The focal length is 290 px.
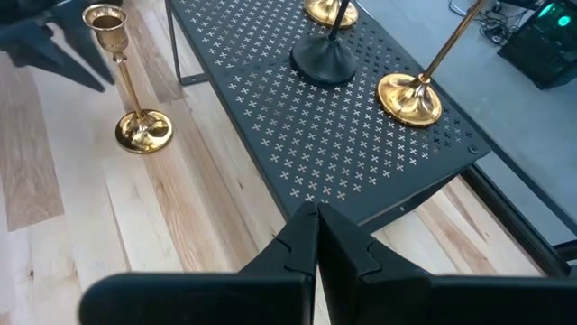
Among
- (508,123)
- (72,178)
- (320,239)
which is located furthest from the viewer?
(508,123)

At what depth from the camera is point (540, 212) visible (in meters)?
1.550

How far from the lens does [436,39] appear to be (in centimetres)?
228.0

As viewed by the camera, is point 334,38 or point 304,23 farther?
point 304,23

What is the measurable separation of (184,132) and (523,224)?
0.471 metres

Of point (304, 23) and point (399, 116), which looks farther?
point (304, 23)

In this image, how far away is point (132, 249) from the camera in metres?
0.290

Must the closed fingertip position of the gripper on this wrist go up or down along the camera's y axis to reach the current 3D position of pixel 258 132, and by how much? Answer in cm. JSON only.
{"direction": "up", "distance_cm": 4.4}

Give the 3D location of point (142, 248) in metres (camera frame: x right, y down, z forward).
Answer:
(-0.146, 0.084, 0.293)

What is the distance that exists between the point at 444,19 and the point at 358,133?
2842mm

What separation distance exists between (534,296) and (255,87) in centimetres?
24.1

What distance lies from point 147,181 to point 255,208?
0.415 feet

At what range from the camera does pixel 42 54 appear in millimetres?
246

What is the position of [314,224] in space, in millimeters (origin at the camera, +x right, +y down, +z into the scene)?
(7, 17, 84)

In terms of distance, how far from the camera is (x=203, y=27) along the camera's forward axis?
0.924 ft

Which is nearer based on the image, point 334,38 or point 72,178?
point 334,38

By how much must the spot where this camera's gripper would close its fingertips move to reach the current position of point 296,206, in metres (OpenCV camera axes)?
(-0.005, 0.009, 0.092)

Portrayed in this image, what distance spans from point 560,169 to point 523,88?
0.752m

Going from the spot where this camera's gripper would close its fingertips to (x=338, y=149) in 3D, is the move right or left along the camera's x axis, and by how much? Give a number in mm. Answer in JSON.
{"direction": "right", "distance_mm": 30}

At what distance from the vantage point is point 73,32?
25.8 cm

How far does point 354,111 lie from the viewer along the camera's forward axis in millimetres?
262

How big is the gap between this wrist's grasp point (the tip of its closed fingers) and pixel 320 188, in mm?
104

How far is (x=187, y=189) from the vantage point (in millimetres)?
336

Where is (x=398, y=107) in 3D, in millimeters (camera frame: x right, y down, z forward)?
(99, -52, 264)

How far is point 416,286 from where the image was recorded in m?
0.037

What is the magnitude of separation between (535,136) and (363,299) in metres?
2.465

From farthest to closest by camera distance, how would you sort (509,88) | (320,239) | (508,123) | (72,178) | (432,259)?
(509,88)
(508,123)
(432,259)
(72,178)
(320,239)
